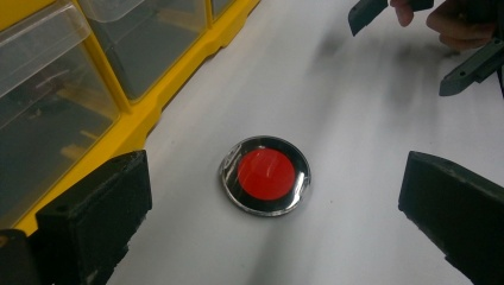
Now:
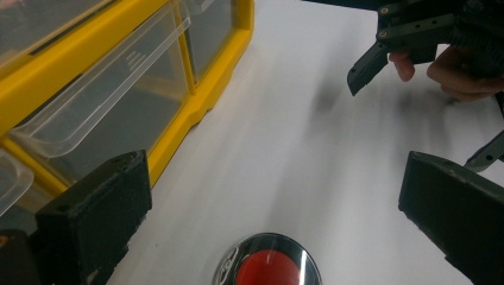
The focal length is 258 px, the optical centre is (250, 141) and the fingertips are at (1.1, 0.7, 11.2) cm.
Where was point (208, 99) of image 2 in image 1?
[223, 34]
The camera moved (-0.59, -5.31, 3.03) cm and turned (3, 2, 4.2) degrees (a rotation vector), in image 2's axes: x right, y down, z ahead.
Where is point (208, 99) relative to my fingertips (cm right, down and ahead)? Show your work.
Match in image 1: (223, 34)
Lens distortion: small
Corrected for the turn = (223, 34) rotated by (-3, -2, -4.2) degrees = (207, 52)
Disparity in y = 52 - 99 = -47 px
Pixels from centre = 52 - 141 = -89 px
Depth = (focal length × move down - pixels from centre × move ahead) / disparity = (258 × (-5.31) - (-89) × 3.03) / (-47) = (-1369.98 - (-269.67)) / (-47) = -1100.31 / (-47) = 23.4 cm
Right of the camera = (x - centre x) × depth / focal length = (208 - 250) × 23.4 / 258 = -3.8 cm
Down from the camera = (y - centre y) × depth / focal length = (99 - 141) × 23.4 / 258 = -3.8 cm
From the fingertips = (right, down, depth) - fingertips = (-3.8, -3.8, 23.4) - (1.1, 0.7, 11.2) = (-4.9, -4.5, 12.2) cm
Between the fingers? no
